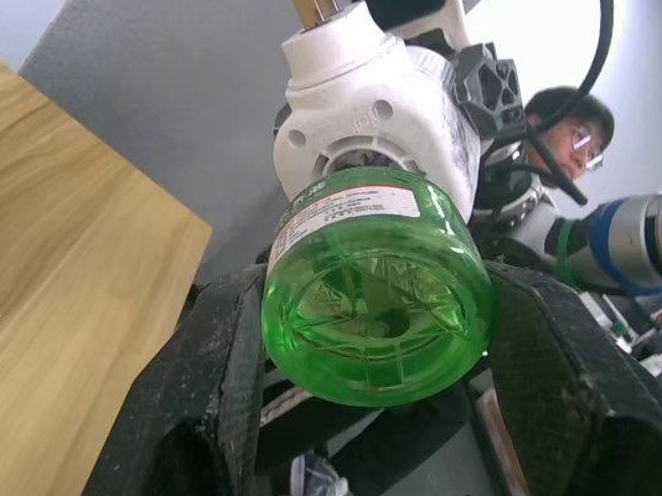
Query: How far from the camera would you say the spot at pixel (143, 232) is? I need it in cm. Just the number.
Result: 46.8
Query: Please determine how far apart the spot at pixel (143, 232) and the bottle near (375, 298) are. I need it in cm. Just the number.
Result: 42.2
Query: What's the depth of the bottle near (375, 298) in this frame? I need it in cm. Just the number.
Result: 9.1
Query: Which is nearest the camera out of the heater near (371, 113) and the spot at pixel (464, 61)?
Result: heater near (371, 113)
